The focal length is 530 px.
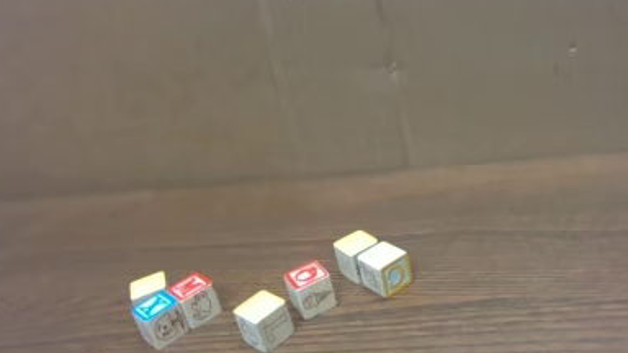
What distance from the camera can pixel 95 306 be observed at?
52.5cm

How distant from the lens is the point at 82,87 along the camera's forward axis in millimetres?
779

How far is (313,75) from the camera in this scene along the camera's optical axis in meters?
0.638

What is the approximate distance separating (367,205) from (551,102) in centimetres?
22.7

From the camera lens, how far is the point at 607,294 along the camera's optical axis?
0.351m

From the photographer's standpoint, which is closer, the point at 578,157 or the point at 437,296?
the point at 437,296

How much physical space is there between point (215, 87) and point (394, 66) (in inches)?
9.37

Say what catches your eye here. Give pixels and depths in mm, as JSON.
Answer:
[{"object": "brown cardboard wall", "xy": [501, 35], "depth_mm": 540}]

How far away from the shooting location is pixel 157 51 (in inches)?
27.73

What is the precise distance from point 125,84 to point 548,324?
62.1 centimetres

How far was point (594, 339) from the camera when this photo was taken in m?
0.318

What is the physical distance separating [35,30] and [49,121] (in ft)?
0.447

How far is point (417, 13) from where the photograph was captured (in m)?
0.563

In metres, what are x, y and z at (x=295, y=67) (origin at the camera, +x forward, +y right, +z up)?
(0.641, -0.020, 0.129)

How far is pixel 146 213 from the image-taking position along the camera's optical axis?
2.343ft

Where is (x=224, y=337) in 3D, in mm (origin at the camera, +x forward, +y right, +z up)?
(424, -69, -128)

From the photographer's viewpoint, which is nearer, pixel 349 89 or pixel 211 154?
pixel 349 89

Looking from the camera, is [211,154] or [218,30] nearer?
[218,30]
